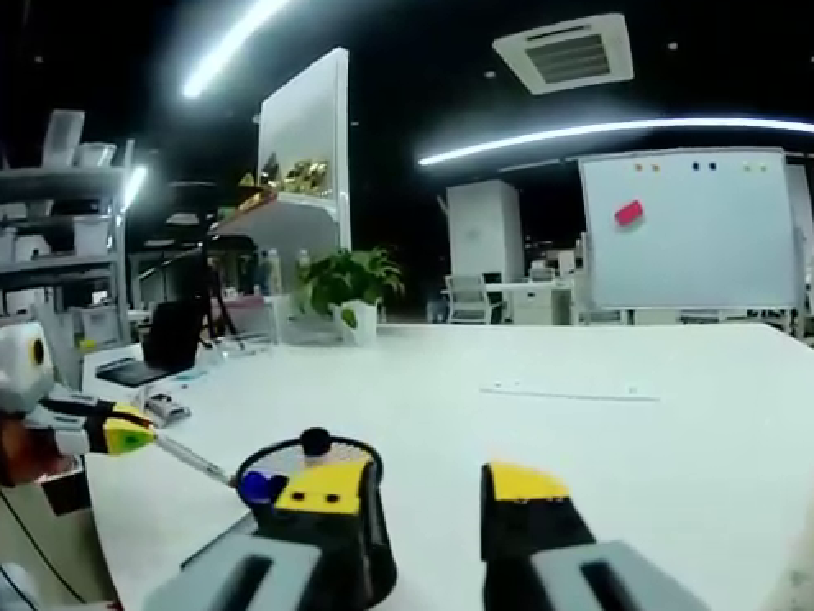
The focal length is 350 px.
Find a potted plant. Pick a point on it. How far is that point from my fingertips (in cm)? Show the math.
Where the fingertips would meet: at (459, 439), depth ~ 12.8 cm
Potted plant: at (347, 281), depth ~ 100.8 cm
Ahead = object depth - fingertip depth = 100.8 - 12.8 = 88.0 cm
Right of the fingertips ~ -26.0 cm
Down from the fingertips ~ -10.5 cm
Distance = sqrt(ahead**2 + right**2 + down**2) = sqrt(88.0**2 + (-26.0)**2 + (-10.5)**2) = 92.4 cm
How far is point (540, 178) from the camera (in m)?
5.787
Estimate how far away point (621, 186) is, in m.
1.111
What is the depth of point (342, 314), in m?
1.016
